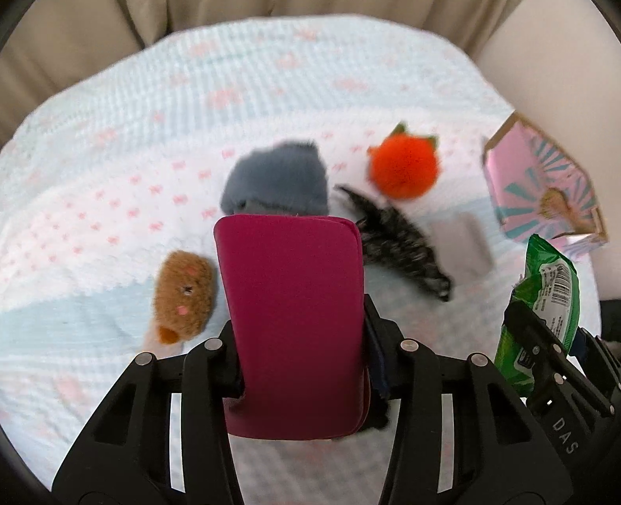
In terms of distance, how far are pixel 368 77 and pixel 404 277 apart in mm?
323

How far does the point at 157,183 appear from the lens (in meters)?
0.230

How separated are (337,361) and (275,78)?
1.194ft

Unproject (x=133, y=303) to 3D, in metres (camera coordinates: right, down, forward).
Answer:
(-0.175, 0.052, 0.190)

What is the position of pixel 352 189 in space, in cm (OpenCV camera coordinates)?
(4.4, -6.7, 24.9)

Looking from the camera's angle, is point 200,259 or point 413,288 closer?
point 200,259

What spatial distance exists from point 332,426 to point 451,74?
0.630 m

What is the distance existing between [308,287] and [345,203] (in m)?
0.181

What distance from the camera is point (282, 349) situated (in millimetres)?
79

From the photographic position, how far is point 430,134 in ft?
0.987

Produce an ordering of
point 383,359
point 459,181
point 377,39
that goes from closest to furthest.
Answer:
point 383,359
point 459,181
point 377,39

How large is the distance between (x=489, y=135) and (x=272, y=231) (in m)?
0.490

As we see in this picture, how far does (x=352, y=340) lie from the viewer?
8.5 cm

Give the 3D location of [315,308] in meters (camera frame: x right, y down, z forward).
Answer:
(0.002, 0.019, 0.083)

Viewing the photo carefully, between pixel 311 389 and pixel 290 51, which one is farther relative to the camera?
pixel 290 51

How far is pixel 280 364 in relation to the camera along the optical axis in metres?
0.079

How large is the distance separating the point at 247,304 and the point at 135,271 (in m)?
0.198

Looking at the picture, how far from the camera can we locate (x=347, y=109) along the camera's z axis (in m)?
0.290

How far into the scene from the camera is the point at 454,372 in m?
0.066

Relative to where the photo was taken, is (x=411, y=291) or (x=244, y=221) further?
(x=411, y=291)

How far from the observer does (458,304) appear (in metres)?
0.233

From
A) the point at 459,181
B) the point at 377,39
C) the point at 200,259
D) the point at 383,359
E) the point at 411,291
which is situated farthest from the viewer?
the point at 377,39

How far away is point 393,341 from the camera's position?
82 millimetres
